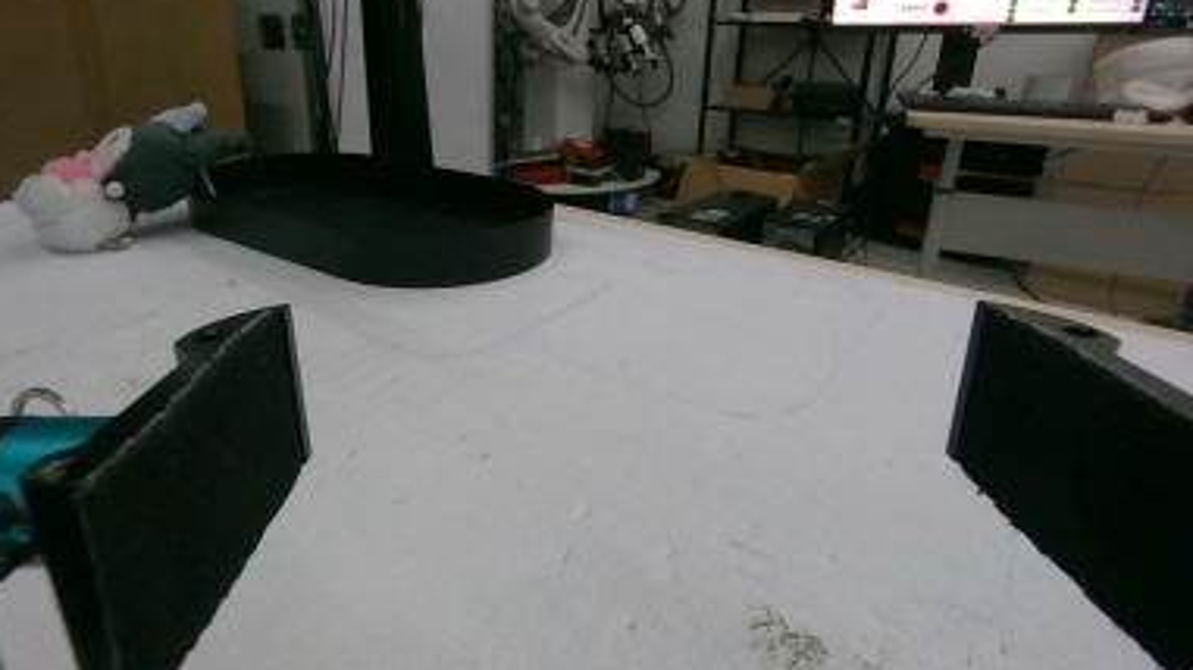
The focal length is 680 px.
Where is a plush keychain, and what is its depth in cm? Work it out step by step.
Location: (95, 192)
Edges: (38, 237), (201, 120)
Span in the image = √((201 − 38)² + (237 − 120)²) = 201 px
Real span ≈ 12.0 cm
Depth = focal length × real span / span in the image = 680 × 12.0 / 201 = 40.6 cm
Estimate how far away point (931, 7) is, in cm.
146.7
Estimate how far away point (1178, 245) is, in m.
1.461
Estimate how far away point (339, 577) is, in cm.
17.8
